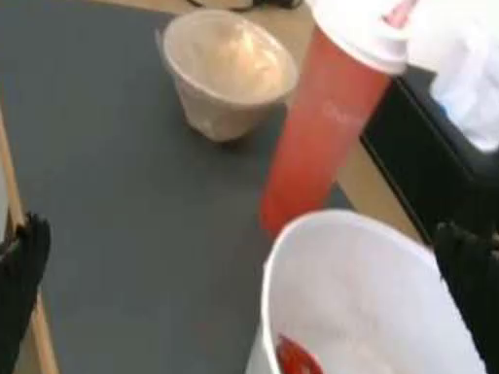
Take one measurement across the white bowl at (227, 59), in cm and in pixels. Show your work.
Actual span ≈ 14.9 cm
Edges: (208, 10), (254, 126)
Span in the image = √((254 - 208)² + (126 - 10)²) = 125 px
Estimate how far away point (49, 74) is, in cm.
53.6
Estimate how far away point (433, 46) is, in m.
0.804
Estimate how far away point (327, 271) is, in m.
0.416
